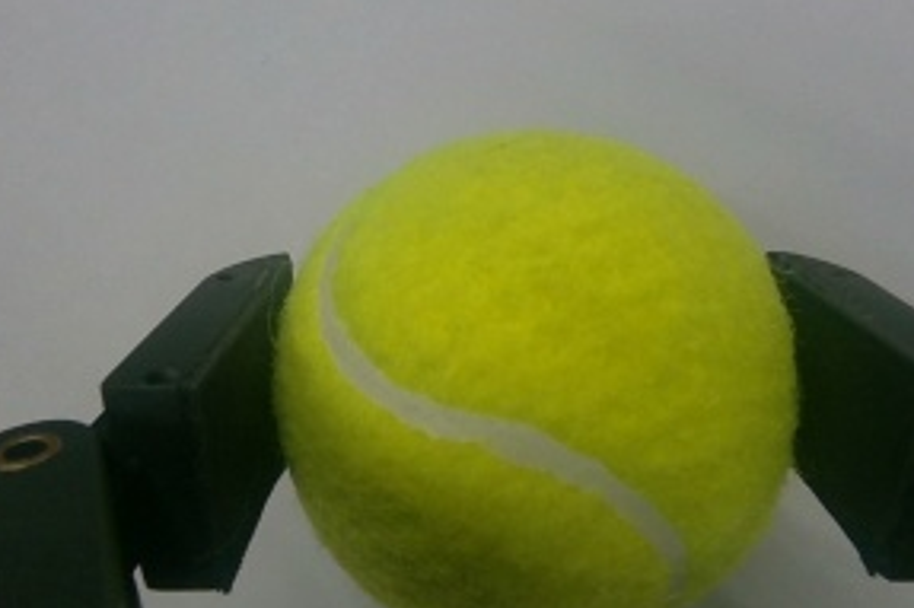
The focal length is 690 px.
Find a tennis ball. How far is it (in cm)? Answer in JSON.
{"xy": [536, 374], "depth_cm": 7.0}
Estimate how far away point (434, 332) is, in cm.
7.3
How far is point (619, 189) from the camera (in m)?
0.081
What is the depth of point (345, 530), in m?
0.079
